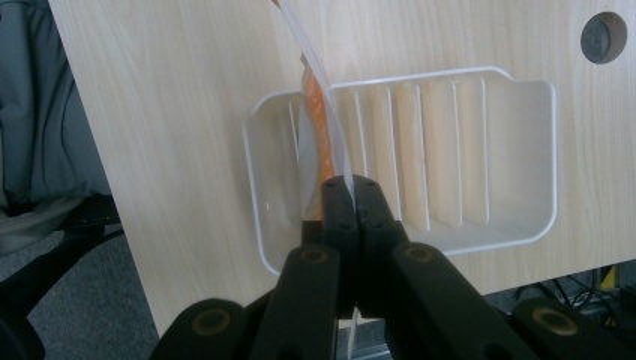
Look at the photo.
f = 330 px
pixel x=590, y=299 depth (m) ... 1.01
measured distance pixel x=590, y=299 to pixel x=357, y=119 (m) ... 1.15
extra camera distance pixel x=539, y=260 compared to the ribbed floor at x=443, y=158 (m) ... 0.06
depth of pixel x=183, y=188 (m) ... 0.32
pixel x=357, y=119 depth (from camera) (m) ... 0.31
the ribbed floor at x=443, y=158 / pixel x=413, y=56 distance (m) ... 0.10
